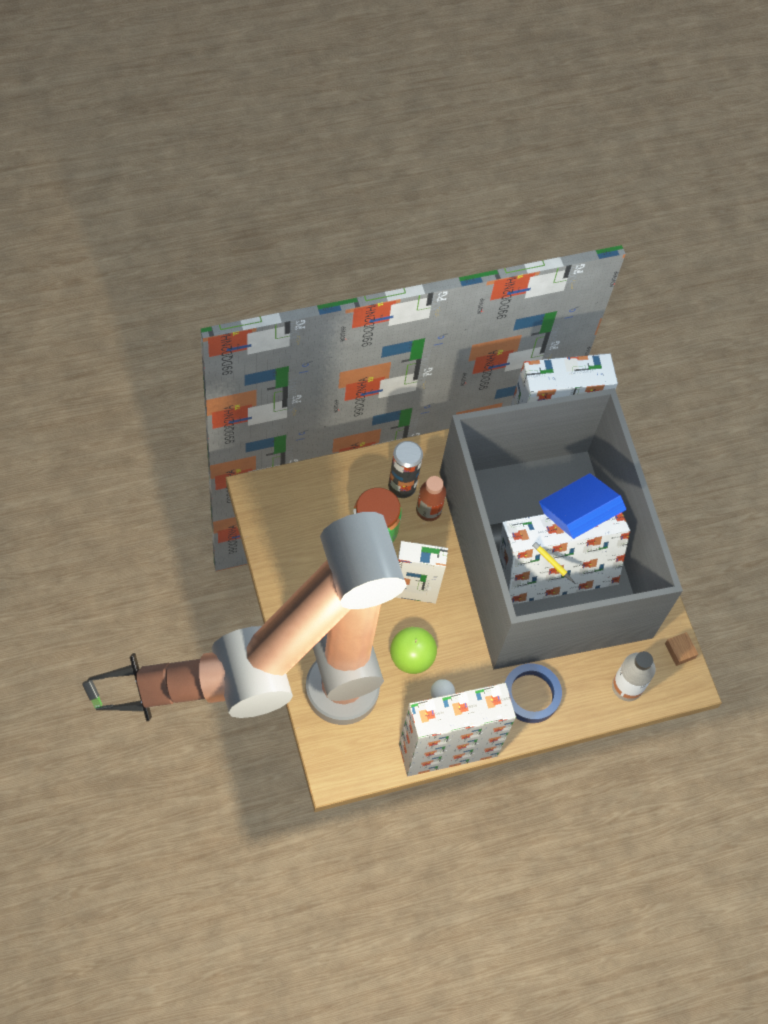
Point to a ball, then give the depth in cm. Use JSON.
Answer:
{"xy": [442, 688], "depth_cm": 271.6}

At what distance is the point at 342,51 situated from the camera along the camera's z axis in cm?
422.6

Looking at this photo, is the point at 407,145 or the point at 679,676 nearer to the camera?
the point at 679,676

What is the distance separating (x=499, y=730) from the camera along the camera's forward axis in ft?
8.423

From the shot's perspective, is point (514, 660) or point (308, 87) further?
point (308, 87)

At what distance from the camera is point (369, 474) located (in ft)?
9.629

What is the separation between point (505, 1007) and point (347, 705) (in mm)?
873

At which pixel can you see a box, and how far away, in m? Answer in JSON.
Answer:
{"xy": [456, 729], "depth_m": 2.504}

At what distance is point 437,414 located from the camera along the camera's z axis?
3.150 metres

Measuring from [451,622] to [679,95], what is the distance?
2063 mm

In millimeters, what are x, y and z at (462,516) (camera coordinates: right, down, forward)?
(141, 8, 2813)

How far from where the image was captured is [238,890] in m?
3.231

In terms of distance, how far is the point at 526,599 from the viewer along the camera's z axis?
2818mm

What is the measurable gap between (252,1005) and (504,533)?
1129mm

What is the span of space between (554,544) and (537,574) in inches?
3.19

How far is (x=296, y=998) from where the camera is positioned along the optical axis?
314.6cm

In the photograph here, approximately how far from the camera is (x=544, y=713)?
272.9cm

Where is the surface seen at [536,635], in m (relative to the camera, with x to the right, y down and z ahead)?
(0.259, 0.210, 2.668)

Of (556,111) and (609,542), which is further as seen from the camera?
(556,111)
